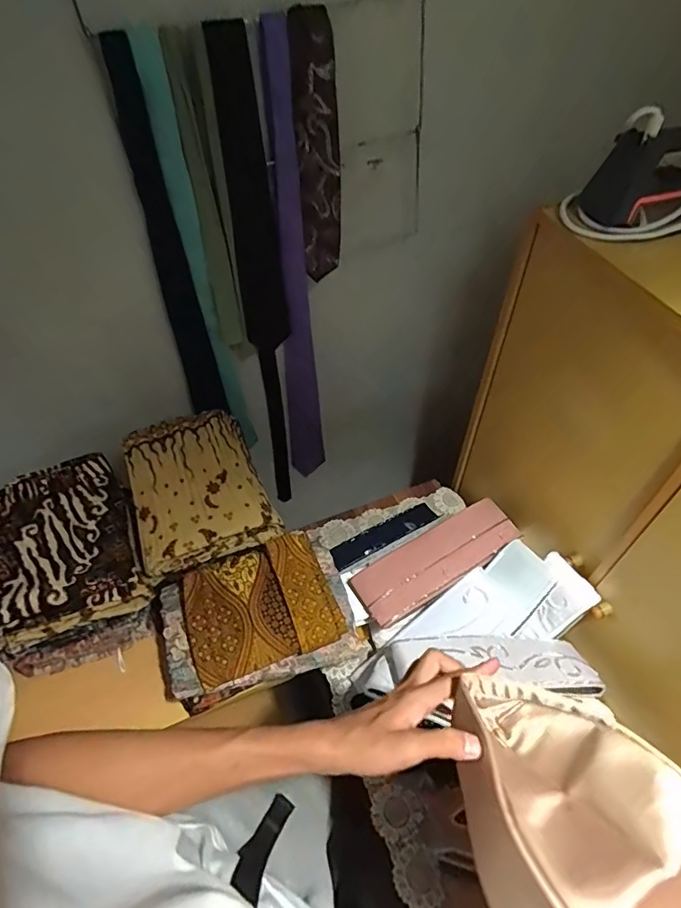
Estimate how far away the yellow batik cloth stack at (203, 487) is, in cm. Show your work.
Edge pixels: (167, 421), (220, 557)
Real size ≈ 22.9 cm
Apparent size = √((220 − 167)² + (557 − 421)²) = 146 px
Focal length ≈ 510 px
Distance = focal length × real size / apparent size = 510 × 22.9 / 146 = 80.0 cm
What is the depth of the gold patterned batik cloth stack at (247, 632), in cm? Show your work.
Edge pixels: (162, 649), (344, 590)
Real size ≈ 27.0 cm
Apparent size = √((344 − 162)² + (649 − 590)²) = 191 px
Distance = focal length × real size / apparent size = 510 × 27.0 / 191 = 72.1 cm
